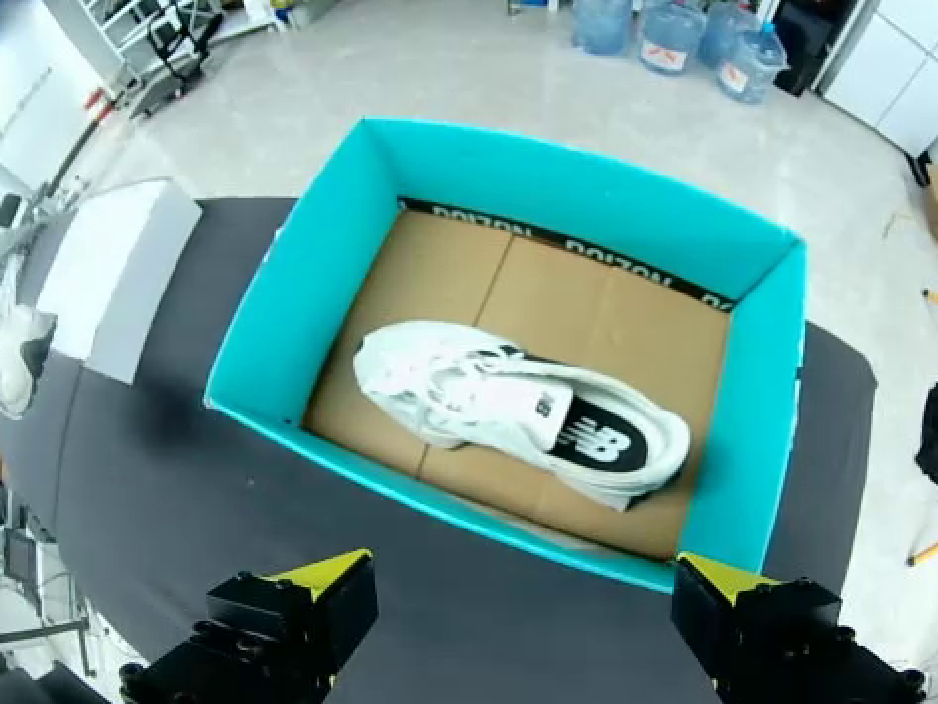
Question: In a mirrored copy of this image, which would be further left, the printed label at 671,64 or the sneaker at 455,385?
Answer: the printed label

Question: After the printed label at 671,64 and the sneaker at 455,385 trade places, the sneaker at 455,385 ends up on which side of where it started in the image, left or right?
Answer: right

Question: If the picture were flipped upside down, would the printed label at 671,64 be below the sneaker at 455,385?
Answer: yes

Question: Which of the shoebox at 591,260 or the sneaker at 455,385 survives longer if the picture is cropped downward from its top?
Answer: the sneaker

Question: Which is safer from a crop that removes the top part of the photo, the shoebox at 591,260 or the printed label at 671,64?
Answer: the shoebox

